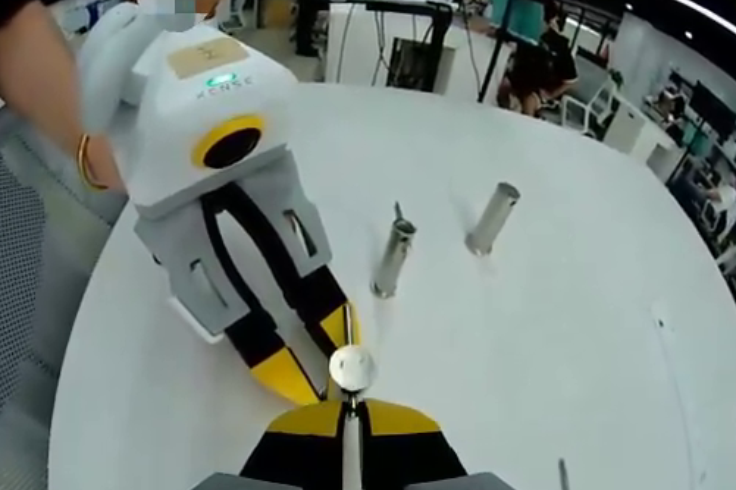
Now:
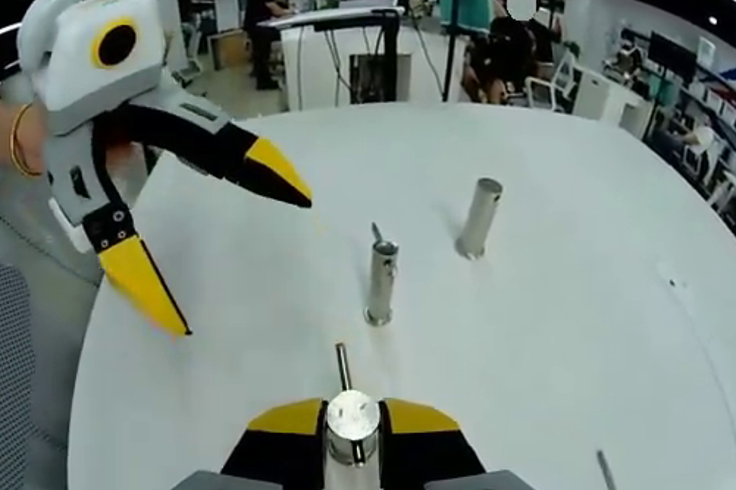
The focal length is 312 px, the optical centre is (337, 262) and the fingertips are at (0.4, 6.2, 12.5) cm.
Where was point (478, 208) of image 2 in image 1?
[493, 209]
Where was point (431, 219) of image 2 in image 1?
[447, 209]
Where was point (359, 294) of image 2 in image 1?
[369, 262]
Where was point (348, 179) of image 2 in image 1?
[376, 157]
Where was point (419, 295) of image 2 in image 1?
[425, 277]
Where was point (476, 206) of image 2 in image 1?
[492, 207]
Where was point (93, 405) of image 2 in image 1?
[91, 338]
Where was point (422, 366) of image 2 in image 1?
[416, 342]
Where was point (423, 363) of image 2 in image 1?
[417, 340]
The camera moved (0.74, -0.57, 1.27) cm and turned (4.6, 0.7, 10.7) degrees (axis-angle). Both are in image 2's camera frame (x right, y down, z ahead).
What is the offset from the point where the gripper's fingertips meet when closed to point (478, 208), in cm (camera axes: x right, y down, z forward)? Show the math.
In image 1: (493, 209)
Lens distortion: too large to triangulate
Depth ≈ 20.7 cm
Right of the camera ≈ 10.2 cm
Down from the camera ≈ -3.9 cm
From the fingertips = (right, down, depth) − fingertips = (10.2, -3.9, 20.7) − (0.4, 6.2, 12.5) = (9.8, -10.1, 8.2) cm
Between the fingers? no
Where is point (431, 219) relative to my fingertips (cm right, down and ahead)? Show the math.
In image 1: (447, 209)
Lens distortion: small
With the camera's turn undone = (447, 209) rotated by (-4.6, -0.7, -10.7) degrees = (432, 216)
Disparity in y = 216 − 219 = -3 px, too small to triangulate
Depth ≈ 27.0 cm
Right of the camera ≈ 8.4 cm
Down from the camera ≈ -3.9 cm
From the fingertips = (right, down, depth) − fingertips = (8.4, -3.9, 27.0) − (0.4, 6.2, 12.5) = (8.0, -10.1, 14.5) cm
Between the fingers? no
